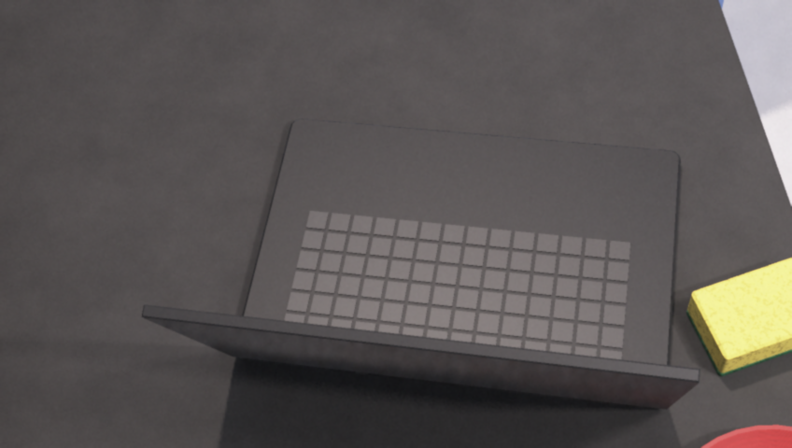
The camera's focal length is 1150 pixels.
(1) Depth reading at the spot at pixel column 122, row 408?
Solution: 0.90 m.
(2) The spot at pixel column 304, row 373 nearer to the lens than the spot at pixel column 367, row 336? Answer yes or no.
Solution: No.
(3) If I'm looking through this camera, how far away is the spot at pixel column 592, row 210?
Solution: 0.94 m.
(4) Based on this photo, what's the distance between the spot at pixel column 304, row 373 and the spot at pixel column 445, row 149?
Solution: 0.23 m.
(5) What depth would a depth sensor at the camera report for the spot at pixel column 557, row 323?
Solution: 0.89 m.
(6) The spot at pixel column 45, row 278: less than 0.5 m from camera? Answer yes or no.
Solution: No.
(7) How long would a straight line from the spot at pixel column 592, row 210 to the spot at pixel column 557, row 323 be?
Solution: 0.11 m.
